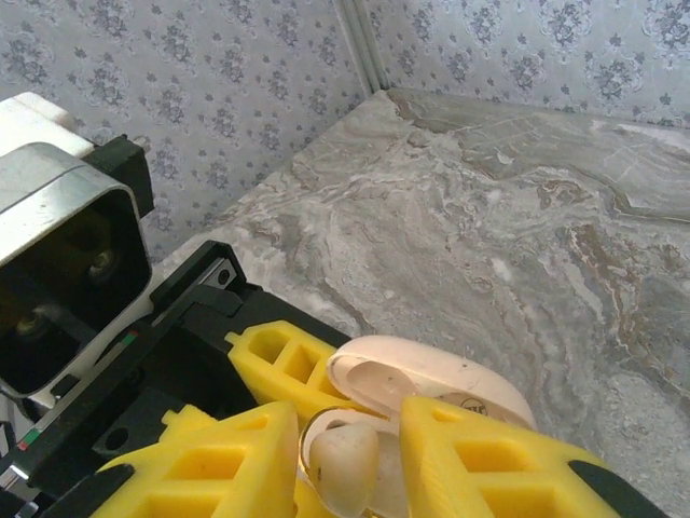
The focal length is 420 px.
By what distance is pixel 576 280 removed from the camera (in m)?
0.38

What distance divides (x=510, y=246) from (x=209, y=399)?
35.8cm

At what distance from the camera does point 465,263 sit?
432mm

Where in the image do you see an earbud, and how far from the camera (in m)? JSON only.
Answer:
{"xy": [343, 469], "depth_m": 0.093}

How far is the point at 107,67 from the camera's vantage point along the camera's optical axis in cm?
55.9

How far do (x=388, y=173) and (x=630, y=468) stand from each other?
429 mm

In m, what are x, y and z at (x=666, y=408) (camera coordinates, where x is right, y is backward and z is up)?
(0.219, -0.285, -0.102)

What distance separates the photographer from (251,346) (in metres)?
0.13

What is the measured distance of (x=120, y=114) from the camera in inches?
23.20

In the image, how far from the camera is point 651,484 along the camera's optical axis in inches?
10.26

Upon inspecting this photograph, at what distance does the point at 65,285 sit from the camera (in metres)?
0.09

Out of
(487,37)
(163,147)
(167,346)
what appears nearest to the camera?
(167,346)

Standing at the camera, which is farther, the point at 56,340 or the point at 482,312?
the point at 482,312

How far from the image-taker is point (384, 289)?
44.7cm

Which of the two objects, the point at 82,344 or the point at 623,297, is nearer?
the point at 82,344

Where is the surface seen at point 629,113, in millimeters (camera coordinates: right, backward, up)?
(346, -510, 178)

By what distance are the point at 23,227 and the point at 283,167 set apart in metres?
0.66

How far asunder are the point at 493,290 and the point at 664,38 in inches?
12.81
